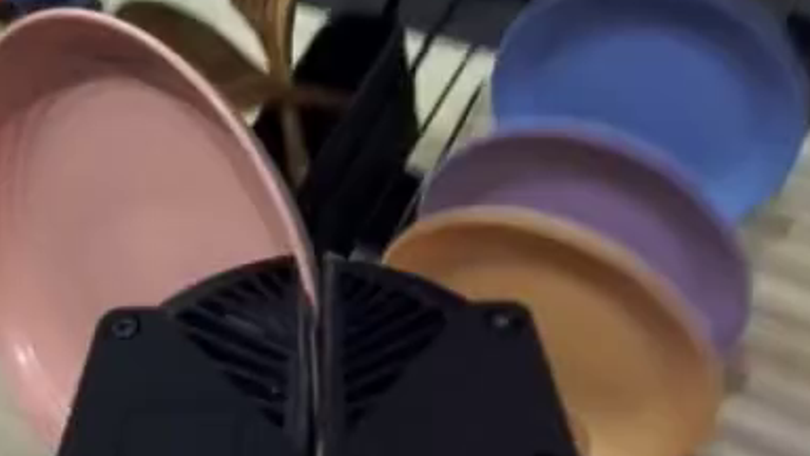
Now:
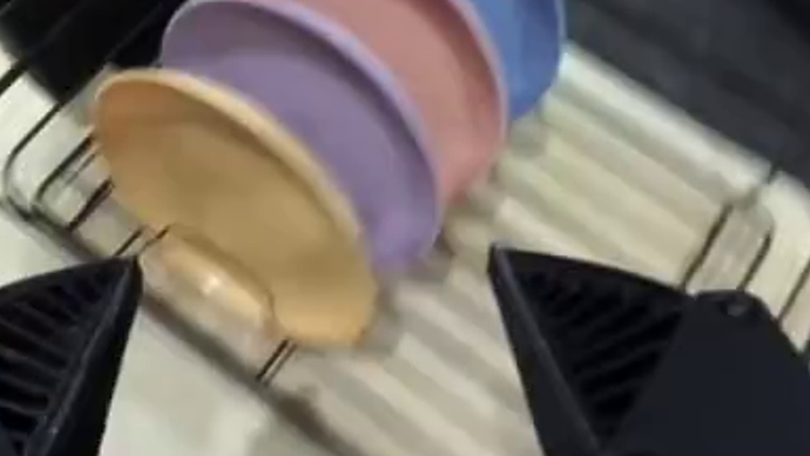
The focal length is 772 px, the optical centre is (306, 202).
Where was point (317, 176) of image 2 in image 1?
[646, 275]
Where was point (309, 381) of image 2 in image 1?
out of view
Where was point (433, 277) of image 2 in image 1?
[735, 379]
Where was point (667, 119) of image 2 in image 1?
out of view
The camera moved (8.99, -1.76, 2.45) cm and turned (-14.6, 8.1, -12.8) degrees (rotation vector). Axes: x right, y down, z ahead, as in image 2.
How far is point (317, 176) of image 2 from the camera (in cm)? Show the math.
Same point in image 1: (646, 275)
Lens distortion: small
With the camera's turn undone = (646, 275) rotated by (14.6, -8.1, 12.8) degrees = (521, 138)
Shift in x = 521 - 317 = 204 px
Pixels from centre = 521 - 306 = 215 px
Depth = (focal length × move right - pixels from centre × move ahead) / shift = (772 × 8.99 - 215 × 2.45) / 204 = (6940.28 - 526.75) / 204 = 6413.53 / 204 = 31.4 cm
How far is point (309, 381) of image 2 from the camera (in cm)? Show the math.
Same point in image 1: out of view, so can't triangulate
Depth by eye ≈ 44.8 cm
